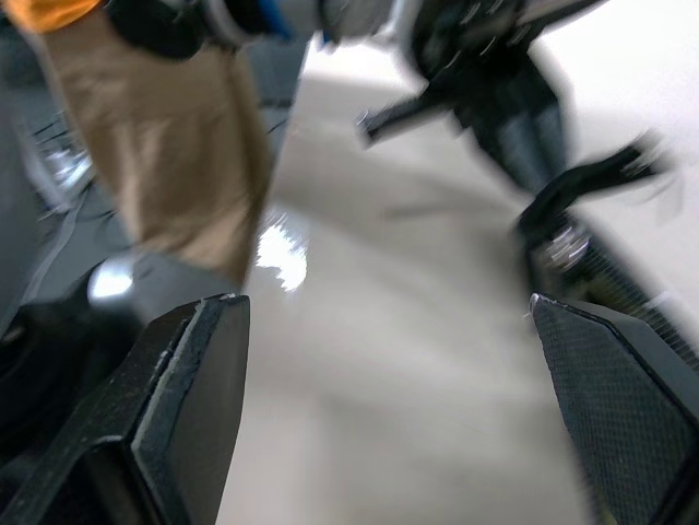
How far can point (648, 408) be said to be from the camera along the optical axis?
0.209 feet

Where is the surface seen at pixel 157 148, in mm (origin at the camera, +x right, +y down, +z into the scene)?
(-308, -190, 702)

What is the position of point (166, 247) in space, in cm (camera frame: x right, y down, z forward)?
(-36.1, -3.3, 86.5)

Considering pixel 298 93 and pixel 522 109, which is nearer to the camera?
pixel 522 109

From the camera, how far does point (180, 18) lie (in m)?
0.263

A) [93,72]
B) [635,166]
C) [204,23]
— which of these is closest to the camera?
[635,166]

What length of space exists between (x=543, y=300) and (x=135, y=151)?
744 millimetres

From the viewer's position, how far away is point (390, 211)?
0.264 metres

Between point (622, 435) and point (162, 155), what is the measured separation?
76.4 cm

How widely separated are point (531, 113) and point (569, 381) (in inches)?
4.59

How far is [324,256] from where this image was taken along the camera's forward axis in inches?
9.67

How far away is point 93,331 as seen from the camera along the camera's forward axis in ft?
1.154

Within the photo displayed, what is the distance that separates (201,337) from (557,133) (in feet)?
0.515

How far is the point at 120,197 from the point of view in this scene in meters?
0.795

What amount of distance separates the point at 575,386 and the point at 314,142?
0.261m

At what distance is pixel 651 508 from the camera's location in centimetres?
6.4

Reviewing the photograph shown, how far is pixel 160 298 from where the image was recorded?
1.328 ft

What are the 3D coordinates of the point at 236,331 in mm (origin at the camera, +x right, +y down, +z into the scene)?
(-22, 14, 88)

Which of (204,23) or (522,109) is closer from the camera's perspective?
(522,109)

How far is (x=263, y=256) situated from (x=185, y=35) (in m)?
0.155

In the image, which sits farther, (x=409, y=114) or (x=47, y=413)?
(x=47, y=413)

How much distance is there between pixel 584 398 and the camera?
0.081 metres

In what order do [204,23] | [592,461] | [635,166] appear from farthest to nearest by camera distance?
1. [204,23]
2. [635,166]
3. [592,461]
